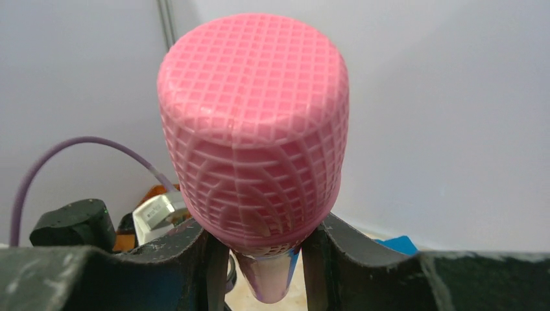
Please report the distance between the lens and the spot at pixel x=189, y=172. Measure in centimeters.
7 centimeters from the camera.
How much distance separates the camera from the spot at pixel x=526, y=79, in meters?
Roughly 0.47 meters from the viewpoint.
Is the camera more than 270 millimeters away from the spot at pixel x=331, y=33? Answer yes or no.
yes
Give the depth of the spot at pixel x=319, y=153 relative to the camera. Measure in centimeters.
6 centimeters or so.
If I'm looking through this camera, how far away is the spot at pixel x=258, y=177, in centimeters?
I'd estimate 6 centimeters.
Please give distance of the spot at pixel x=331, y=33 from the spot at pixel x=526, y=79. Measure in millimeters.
Roughly 367 millimeters.
